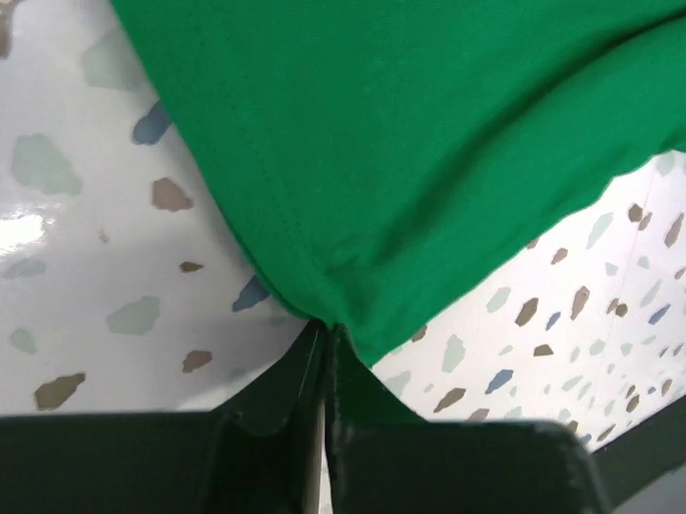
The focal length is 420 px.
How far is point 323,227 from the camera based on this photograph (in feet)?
0.43

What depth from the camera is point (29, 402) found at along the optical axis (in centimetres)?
11.8

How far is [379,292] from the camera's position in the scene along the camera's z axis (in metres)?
0.15

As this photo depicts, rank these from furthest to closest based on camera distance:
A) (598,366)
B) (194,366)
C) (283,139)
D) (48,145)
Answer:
(598,366)
(194,366)
(283,139)
(48,145)

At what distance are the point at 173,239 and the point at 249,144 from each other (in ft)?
0.11

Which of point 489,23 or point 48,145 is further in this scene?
point 489,23

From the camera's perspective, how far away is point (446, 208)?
0.14 m

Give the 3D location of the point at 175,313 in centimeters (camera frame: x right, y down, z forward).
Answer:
(-5.3, 1.6, 12.5)

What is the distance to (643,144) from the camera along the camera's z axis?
0.18m

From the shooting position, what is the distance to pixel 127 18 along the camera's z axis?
88 mm

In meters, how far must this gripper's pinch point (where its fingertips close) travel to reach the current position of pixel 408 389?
0.06

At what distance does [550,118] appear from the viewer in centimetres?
14.5

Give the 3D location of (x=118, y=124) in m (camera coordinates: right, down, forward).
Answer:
(-0.055, -0.032, 0.099)

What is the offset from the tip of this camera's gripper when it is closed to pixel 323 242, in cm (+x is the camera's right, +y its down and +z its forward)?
(0.0, -3.0, -1.4)

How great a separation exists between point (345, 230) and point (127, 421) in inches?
4.16

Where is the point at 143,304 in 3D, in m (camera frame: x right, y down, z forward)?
(-0.060, 0.013, 0.120)

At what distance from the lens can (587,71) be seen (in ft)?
0.47

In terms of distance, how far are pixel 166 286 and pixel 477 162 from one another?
10.6cm

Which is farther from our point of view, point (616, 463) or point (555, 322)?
point (616, 463)

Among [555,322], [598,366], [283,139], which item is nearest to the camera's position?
[283,139]

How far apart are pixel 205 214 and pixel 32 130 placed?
4.2cm

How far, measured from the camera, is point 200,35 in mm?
96

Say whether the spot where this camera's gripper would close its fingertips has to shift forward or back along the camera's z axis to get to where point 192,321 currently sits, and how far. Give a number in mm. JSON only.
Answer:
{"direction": "back", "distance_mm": 20}

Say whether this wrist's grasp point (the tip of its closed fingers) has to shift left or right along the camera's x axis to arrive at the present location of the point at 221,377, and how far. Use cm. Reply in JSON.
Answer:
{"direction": "left", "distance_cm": 3.6}

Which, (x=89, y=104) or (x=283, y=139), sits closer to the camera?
(x=89, y=104)

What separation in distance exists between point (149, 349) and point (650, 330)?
11.78 inches

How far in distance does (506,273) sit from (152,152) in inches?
5.77
